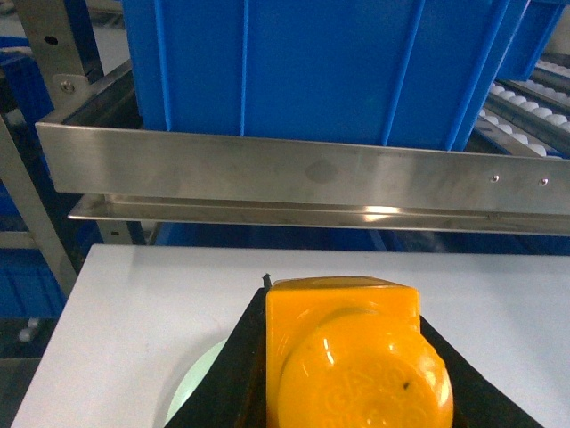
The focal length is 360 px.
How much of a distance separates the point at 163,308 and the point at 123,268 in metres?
0.076

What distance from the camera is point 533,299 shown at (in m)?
0.460

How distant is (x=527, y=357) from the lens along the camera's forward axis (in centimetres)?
40.0

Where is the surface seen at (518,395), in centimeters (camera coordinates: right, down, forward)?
(23.1, 17.7, 36.7)

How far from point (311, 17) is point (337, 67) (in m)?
0.044

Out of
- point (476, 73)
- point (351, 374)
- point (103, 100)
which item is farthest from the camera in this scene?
point (103, 100)

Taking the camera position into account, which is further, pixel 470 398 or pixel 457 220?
pixel 457 220

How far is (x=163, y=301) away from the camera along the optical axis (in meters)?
0.393

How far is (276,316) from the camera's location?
0.069m

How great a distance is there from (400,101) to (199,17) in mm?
180

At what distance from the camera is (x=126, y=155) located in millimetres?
326

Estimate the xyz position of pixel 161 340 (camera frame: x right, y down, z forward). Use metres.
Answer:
(-0.131, 0.118, 0.361)

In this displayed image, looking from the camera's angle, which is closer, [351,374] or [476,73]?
[351,374]

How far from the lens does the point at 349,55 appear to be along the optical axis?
296mm

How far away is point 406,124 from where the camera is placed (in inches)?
13.21

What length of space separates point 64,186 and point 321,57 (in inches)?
10.39

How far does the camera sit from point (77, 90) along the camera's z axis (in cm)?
41.3

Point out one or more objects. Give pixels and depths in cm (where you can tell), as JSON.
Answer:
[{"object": "green plate", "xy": [186, 387]}, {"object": "orange-yellow block", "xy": [352, 352], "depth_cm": 6.1}, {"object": "large blue bin", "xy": [329, 68], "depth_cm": 30.0}]
